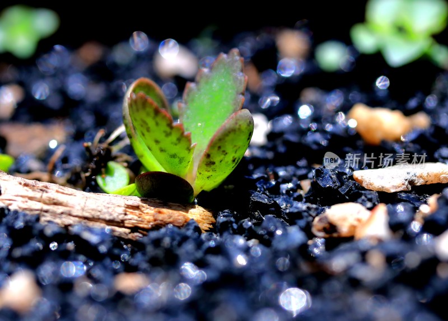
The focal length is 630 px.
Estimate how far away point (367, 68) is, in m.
0.139
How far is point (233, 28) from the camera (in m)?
0.155
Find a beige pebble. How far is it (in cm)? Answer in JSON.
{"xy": [385, 123], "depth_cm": 11.8}
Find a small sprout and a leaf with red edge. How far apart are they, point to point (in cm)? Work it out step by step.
Small sprout: at (194, 132), depth ≈ 10.3 cm
Leaf with red edge: at (213, 99), depth ≈ 10.3 cm
Gap across the image ≈ 0.6 cm
Depth gap = 10.3 - 10.3 = 0.0 cm
Straight-line distance = sqrt(gap across the image^2 + depth gap^2) = sqrt(0.6^2 + 0.0^2) = 0.6 cm
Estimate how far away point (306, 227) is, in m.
0.095
